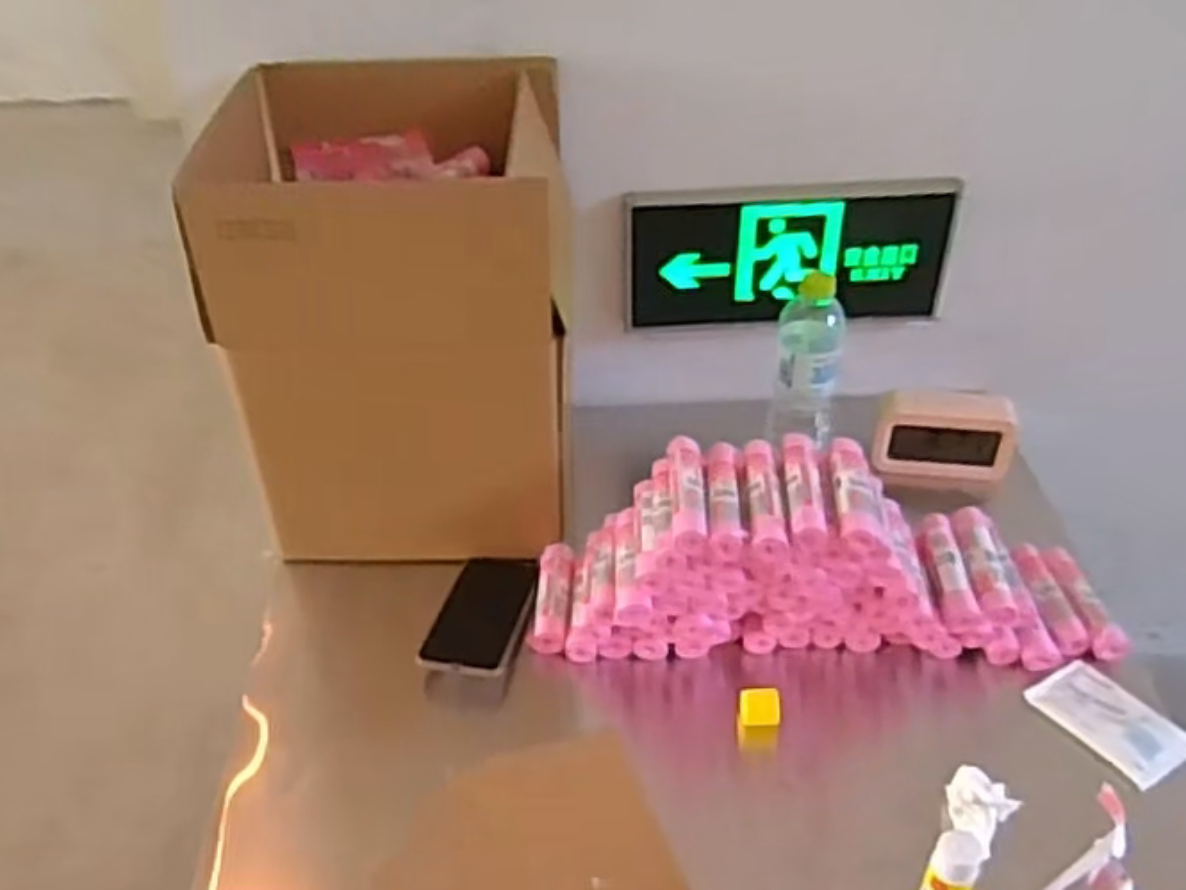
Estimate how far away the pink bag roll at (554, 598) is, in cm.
103.0
